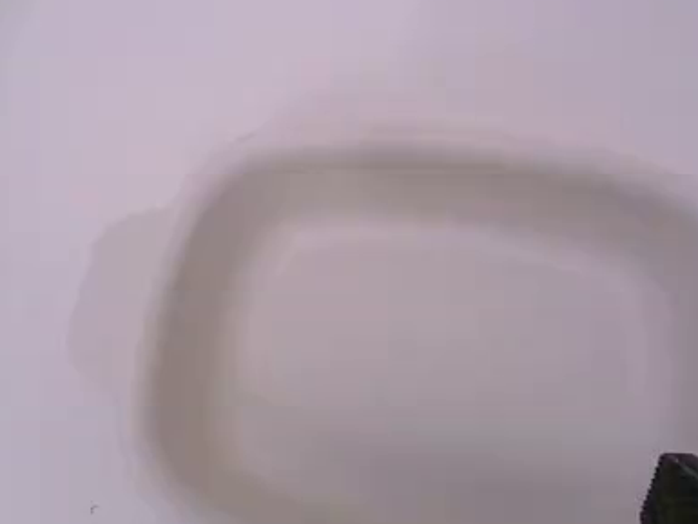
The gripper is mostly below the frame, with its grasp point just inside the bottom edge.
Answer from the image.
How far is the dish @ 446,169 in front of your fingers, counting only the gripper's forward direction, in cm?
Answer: Approximately 16.7 cm
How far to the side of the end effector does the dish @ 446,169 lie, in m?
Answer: Right by 0.049 m
